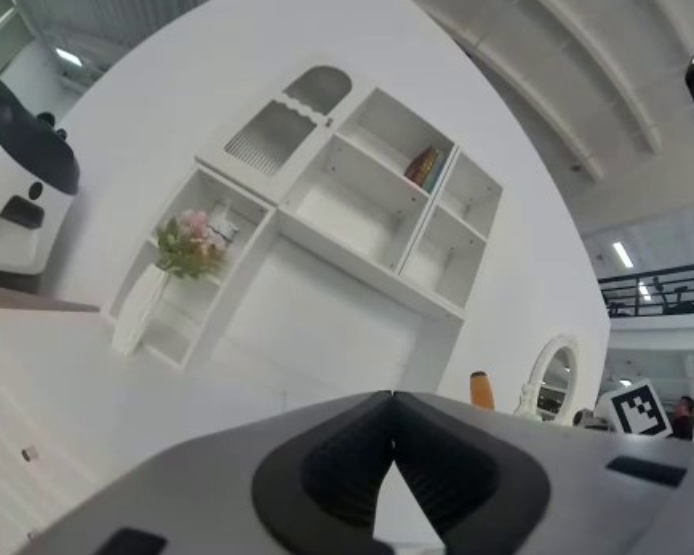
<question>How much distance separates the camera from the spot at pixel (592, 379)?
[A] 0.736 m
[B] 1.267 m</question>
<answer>[B] 1.267 m</answer>
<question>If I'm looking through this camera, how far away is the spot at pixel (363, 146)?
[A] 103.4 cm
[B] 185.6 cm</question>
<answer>[A] 103.4 cm</answer>
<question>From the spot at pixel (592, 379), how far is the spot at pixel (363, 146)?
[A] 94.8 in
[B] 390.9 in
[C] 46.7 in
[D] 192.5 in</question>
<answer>[A] 94.8 in</answer>
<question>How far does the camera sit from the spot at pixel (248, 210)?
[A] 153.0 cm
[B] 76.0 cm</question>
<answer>[B] 76.0 cm</answer>
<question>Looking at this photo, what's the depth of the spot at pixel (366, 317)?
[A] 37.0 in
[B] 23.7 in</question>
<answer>[A] 37.0 in</answer>
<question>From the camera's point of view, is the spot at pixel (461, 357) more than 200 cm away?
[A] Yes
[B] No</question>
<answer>[B] No</answer>
